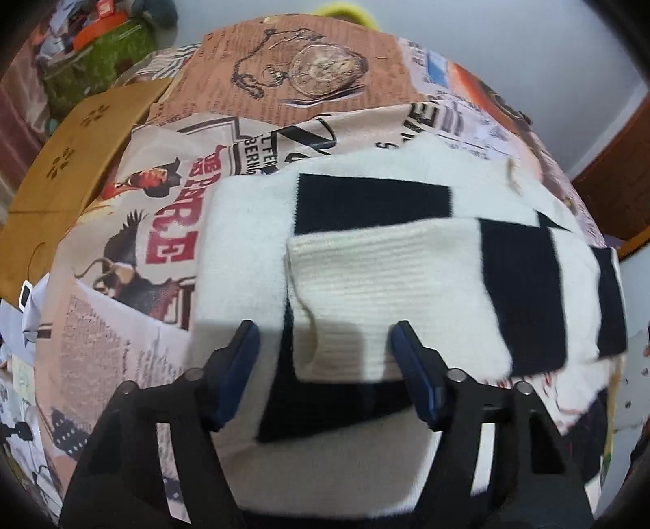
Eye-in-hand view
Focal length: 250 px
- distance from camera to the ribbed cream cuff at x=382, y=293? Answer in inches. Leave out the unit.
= 4.6
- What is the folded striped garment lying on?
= It is lying on a cloth with a newspaper-style print.
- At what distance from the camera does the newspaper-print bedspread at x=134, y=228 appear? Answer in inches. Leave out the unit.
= 5.6
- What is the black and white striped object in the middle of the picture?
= A folded knit sweater
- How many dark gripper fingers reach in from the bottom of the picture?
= There are two gripper fingers.
